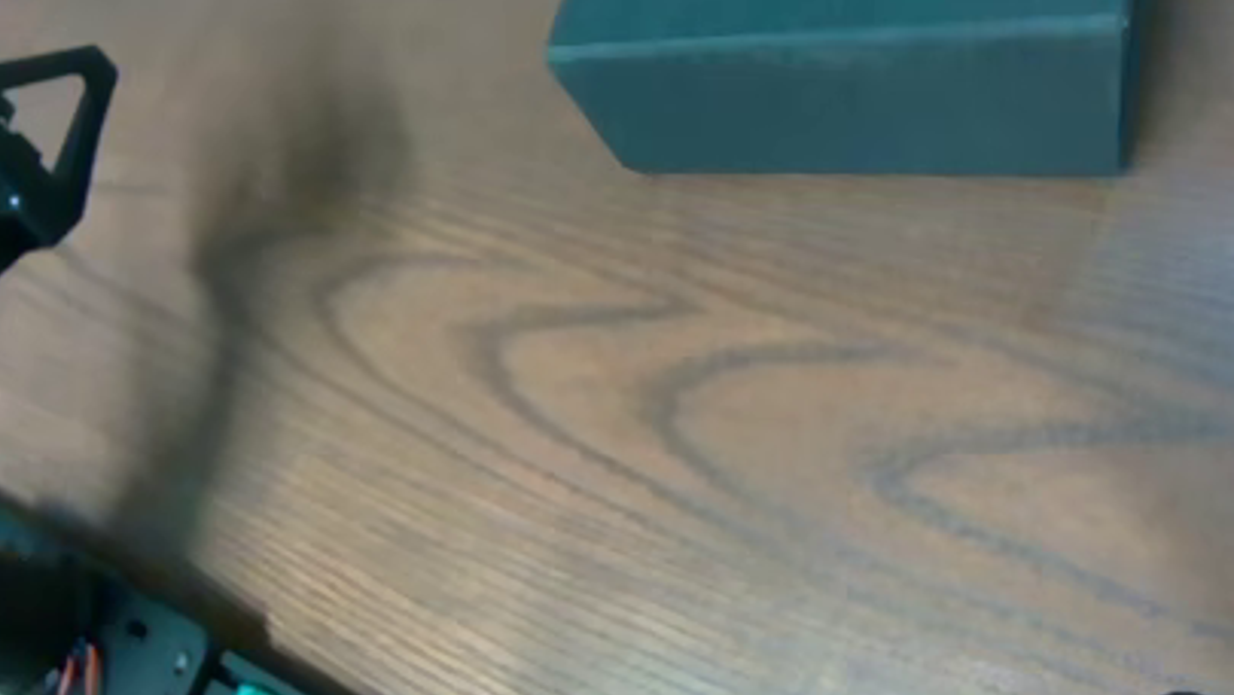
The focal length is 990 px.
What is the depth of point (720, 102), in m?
0.372
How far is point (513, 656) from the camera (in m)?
0.395
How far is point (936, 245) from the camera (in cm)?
37.9
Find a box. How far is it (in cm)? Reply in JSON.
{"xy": [830, 19], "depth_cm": 32.4}
